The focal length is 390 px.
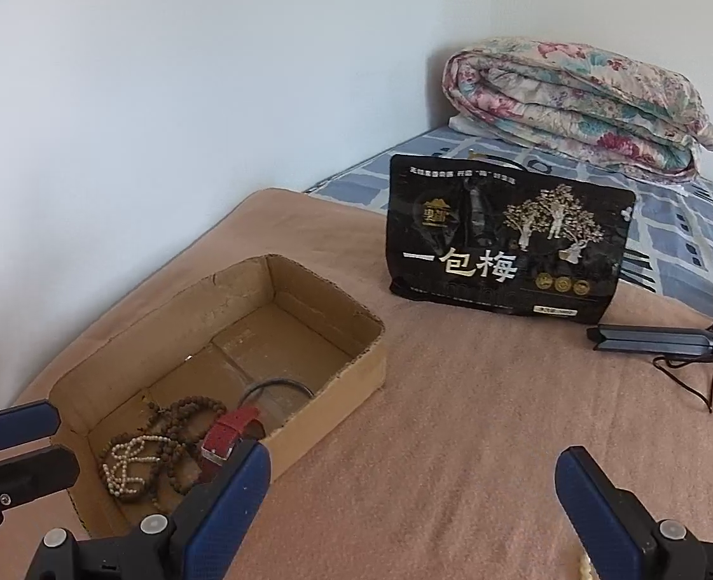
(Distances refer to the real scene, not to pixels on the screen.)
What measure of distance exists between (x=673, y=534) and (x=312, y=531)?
0.739 ft

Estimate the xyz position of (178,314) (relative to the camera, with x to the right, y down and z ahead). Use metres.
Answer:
(-0.165, 0.018, 0.335)

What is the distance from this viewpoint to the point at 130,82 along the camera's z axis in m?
0.369

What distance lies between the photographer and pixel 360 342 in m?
0.325

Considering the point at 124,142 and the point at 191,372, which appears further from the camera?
the point at 124,142

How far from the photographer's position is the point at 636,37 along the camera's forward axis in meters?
0.878

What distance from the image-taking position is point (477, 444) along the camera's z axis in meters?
0.266

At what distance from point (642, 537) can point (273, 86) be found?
2.195 feet

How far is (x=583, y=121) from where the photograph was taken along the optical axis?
0.817 meters

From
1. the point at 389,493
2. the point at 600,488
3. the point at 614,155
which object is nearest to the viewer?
the point at 600,488

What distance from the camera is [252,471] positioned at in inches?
3.68

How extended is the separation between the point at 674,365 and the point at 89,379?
56.5 cm

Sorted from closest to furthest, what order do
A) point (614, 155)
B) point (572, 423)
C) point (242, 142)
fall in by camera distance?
point (572, 423)
point (242, 142)
point (614, 155)

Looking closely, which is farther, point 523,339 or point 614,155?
point 614,155

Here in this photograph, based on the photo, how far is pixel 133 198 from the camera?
0.437 meters

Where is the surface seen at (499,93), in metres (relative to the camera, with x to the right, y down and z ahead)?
(0.354, -0.530, 0.892)

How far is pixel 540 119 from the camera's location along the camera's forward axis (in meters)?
0.862

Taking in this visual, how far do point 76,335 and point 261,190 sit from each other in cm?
35.8

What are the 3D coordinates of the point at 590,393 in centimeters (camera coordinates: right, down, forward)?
(20.5, 8.8, 29.2)

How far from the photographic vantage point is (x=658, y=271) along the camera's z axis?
1.510 feet

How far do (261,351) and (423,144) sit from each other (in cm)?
76.9

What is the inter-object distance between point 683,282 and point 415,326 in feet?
1.443

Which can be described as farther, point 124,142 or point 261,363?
point 124,142
